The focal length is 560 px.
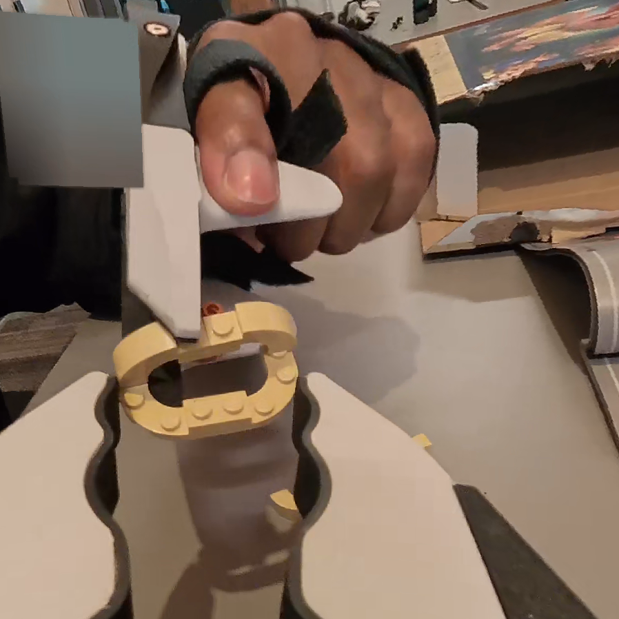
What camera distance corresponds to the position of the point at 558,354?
0.956ft

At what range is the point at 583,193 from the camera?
0.44 m

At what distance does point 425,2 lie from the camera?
1.99 metres

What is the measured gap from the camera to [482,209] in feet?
1.48

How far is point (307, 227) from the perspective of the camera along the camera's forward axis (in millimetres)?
197

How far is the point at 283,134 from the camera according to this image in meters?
0.17

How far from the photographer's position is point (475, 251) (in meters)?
0.40

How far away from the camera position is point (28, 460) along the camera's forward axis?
86mm

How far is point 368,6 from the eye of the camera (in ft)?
7.32
